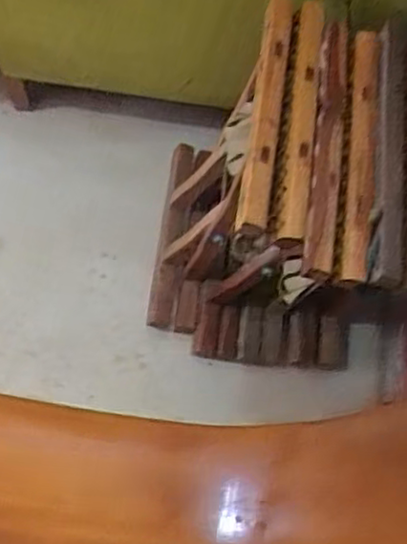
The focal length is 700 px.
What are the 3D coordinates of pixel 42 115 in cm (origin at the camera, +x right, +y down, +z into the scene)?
(-28.9, -27.9, 126.9)

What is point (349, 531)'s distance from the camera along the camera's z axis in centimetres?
34.4

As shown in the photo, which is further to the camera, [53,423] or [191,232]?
[191,232]

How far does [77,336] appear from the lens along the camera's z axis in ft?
3.702

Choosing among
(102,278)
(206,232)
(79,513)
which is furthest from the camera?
(102,278)

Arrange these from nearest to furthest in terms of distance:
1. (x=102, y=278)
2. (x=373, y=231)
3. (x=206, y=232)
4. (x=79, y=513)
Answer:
(x=79, y=513), (x=373, y=231), (x=206, y=232), (x=102, y=278)

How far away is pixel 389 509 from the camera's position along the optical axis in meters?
0.326

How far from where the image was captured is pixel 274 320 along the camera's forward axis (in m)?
1.129

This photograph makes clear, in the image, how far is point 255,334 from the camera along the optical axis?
3.558 feet

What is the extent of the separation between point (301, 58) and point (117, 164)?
0.439 m

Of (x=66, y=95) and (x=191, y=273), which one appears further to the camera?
(x=66, y=95)

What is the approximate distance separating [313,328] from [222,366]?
0.159 metres

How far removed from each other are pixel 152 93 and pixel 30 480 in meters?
0.872

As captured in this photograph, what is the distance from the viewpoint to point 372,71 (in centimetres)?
89.4

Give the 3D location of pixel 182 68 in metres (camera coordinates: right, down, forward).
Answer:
(-0.034, -0.317, 1.138)

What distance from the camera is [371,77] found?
2.906ft

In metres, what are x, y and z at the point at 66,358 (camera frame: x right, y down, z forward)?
(-0.224, 0.140, 1.119)

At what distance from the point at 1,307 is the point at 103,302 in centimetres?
17.2

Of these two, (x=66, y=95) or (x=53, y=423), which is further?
(x=66, y=95)

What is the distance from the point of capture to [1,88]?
1243mm

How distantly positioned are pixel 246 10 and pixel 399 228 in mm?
439

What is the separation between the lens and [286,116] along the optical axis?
33.05 inches

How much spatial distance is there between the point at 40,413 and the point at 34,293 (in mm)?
711
